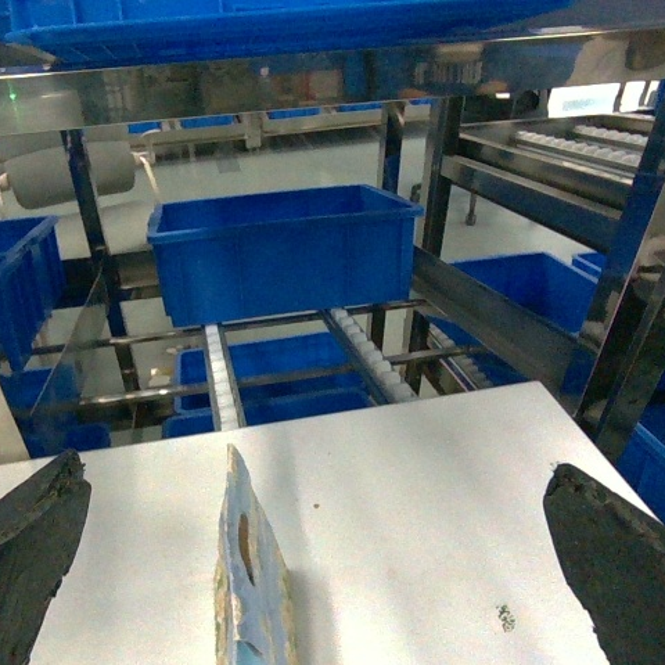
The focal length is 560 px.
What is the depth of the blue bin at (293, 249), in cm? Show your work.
True size ~ 44.0 cm
Edge pixels: (159, 267), (412, 235)
Size in the image = sqrt((412 - 159)**2 + (267 - 235)**2) = 255 px
Depth = focal length * true size / size in the image = 560 * 44.0 / 255 = 96.6 cm
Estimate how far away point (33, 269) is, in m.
0.961
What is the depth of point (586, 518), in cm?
8.8
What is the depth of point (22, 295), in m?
0.885
